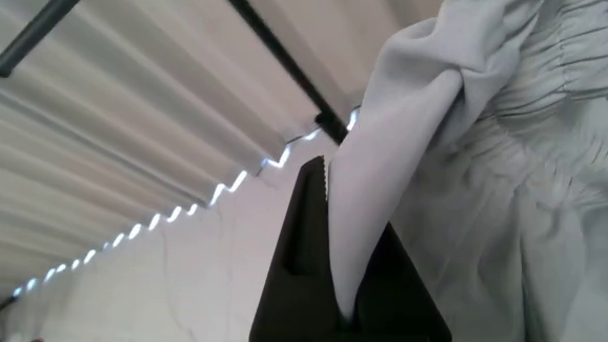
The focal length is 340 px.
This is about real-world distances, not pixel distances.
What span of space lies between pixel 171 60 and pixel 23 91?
60.3 cm

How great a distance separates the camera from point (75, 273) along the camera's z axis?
243.4 centimetres

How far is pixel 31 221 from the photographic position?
2.000 meters

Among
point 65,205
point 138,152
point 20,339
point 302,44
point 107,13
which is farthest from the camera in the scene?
point 20,339

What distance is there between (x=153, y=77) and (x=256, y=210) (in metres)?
0.769

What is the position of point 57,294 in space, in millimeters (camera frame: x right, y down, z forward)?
(-1836, 917, 2436)

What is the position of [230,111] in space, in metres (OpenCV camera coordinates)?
(-0.326, -0.265, 1.510)

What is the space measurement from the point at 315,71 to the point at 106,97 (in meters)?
0.849

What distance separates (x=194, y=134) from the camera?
1.561m

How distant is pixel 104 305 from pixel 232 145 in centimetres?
135.8

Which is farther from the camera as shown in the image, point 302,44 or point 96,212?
point 96,212

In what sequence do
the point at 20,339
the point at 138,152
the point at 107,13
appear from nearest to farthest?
the point at 107,13
the point at 138,152
the point at 20,339

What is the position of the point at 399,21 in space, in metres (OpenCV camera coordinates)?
(0.355, -0.558, 1.280)

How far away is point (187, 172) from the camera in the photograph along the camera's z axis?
5.856ft

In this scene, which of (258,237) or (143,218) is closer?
(258,237)

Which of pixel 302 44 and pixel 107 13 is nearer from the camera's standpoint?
pixel 107 13

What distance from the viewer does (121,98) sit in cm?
136.0

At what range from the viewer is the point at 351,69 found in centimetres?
146.3

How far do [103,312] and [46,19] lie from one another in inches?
78.95

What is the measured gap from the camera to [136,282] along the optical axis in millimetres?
1971

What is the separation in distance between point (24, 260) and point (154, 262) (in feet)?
4.065

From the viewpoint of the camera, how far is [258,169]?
1.816 metres

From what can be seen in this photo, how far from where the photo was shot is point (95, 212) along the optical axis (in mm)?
2000
